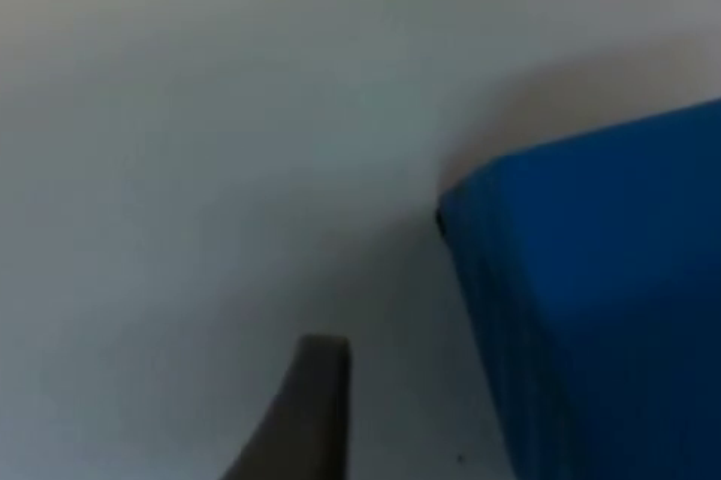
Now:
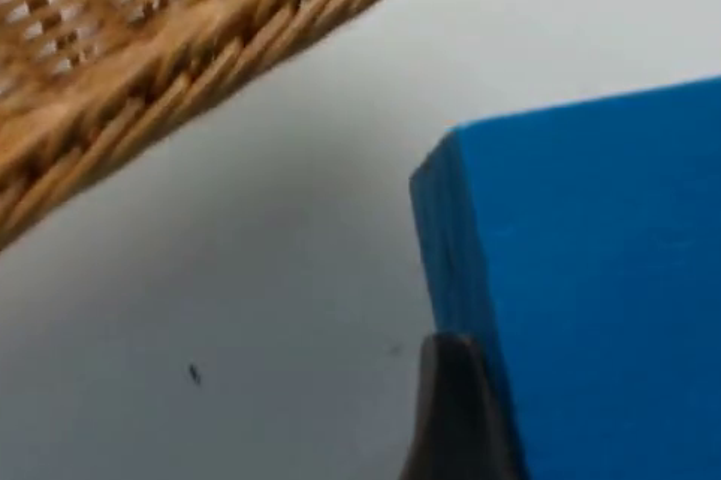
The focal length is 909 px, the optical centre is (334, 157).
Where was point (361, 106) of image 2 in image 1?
out of view
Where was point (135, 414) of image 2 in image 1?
[297, 274]
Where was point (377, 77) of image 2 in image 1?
out of view
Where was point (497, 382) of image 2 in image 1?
on the gripper
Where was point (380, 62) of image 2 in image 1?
out of view
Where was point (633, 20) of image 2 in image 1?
out of view
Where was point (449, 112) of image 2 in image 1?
out of view
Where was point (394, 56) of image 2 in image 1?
out of view
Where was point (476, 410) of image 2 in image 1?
on the gripper
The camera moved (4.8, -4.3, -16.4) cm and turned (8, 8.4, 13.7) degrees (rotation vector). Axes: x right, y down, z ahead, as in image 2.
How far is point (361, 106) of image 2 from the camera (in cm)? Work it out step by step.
Match in image 1: out of view, so can't triangulate
Estimated depth ~ 36.5 cm
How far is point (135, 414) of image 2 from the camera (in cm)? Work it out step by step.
Match in image 1: (297, 274)
Lens distortion: small
Without the rotation = (297, 274) rotated by (-8, -8.4, -13.7) degrees = (206, 430)
Parallax in x = 206 - 135 = 71 px
Pixels from centre = 206 - 334 = -128 px
Depth = (focal length * move right - pixels from centre * move ahead) / parallax = (909 * 4.8 - (-128) * (-16.4)) / 71 = (4363.2 - 2099.2) / 71 = 2264 / 71 = 31.9 cm
